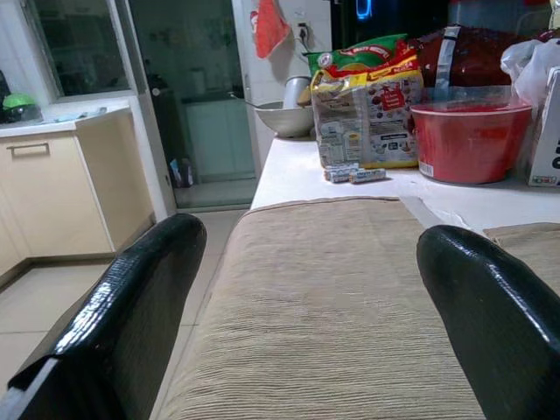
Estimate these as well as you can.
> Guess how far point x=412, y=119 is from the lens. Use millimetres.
Somewhere near 444mm.
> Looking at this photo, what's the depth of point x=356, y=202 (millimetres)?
Point x=356, y=202 sits about 377mm away.
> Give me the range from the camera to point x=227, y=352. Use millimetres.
The depth is 192mm.
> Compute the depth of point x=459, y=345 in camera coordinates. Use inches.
It's roughly 3.3in from the lens.
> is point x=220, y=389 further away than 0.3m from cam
no
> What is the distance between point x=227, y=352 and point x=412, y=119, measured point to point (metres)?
Just about 0.372m.
